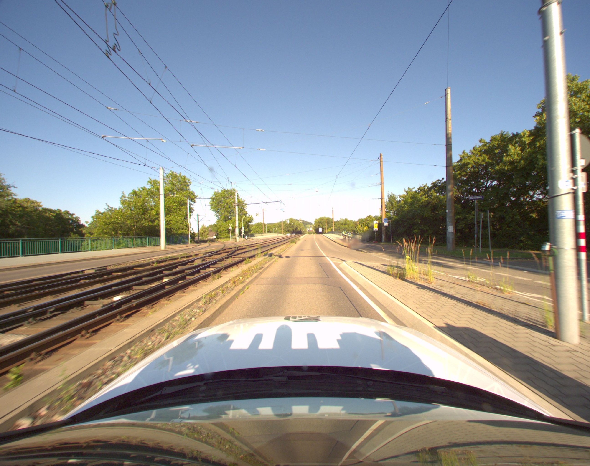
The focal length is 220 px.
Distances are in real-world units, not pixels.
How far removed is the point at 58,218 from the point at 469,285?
87.5 meters

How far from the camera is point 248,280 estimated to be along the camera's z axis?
22.6 feet

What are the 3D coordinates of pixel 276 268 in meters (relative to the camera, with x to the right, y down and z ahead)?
(-1.06, 1.67, 10.13)

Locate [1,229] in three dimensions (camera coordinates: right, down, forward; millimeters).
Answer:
(-38732, -325, 28773)

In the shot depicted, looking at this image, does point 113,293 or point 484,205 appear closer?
point 113,293

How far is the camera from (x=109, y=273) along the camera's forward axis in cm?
853

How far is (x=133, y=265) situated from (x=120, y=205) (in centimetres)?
1935

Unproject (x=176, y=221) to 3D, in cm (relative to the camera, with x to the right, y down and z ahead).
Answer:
(-2088, -180, 3763)

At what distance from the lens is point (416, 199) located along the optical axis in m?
23.0

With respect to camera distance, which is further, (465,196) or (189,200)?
(189,200)

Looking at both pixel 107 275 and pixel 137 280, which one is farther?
pixel 107 275

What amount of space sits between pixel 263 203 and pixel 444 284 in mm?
37884

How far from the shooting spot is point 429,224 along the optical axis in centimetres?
2335

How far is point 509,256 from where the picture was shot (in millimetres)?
12450

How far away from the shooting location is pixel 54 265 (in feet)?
38.8

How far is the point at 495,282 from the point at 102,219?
36.5m

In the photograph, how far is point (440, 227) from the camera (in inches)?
849

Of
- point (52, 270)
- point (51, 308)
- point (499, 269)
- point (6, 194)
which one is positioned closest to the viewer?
point (51, 308)

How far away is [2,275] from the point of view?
8960 millimetres

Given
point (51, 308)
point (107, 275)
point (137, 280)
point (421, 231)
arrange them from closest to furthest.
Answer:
point (51, 308) → point (137, 280) → point (107, 275) → point (421, 231)

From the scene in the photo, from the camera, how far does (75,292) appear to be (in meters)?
6.20

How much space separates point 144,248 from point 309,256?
2300cm

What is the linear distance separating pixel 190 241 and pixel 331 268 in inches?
1387
